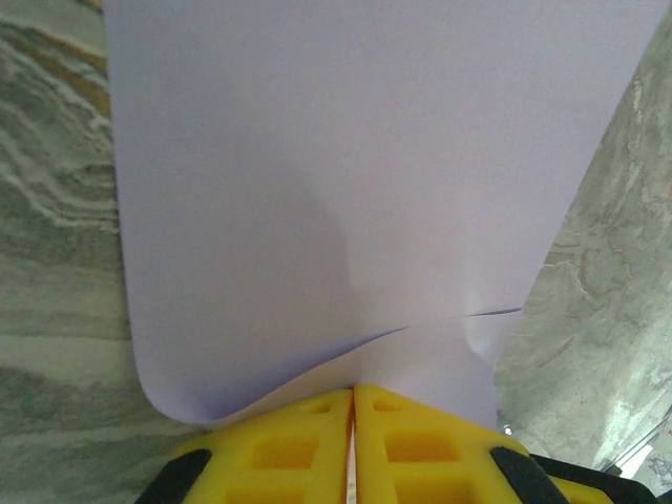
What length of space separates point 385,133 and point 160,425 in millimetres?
59

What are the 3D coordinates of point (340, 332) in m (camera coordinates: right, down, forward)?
(0.000, 0.016, 0.081)

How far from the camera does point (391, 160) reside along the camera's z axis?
69 millimetres

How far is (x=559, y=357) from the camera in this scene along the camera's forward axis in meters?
0.167

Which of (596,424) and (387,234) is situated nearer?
(387,234)

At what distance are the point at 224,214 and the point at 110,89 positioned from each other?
0.77 inches

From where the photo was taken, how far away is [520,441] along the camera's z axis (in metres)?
0.187

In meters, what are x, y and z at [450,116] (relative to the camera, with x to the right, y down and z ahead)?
(0.020, -0.024, 0.073)

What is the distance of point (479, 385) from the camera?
0.427 feet

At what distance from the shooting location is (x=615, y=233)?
14.4cm

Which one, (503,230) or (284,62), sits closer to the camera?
(284,62)

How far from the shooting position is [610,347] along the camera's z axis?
0.209 meters

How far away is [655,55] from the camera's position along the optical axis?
10.5cm

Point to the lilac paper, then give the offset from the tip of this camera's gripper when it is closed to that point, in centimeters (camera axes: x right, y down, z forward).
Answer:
(314, 264), offset (-0.6, -3.3, -2.3)

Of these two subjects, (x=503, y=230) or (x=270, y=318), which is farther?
(x=503, y=230)

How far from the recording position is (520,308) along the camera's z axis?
125 mm

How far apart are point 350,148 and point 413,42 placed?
18mm
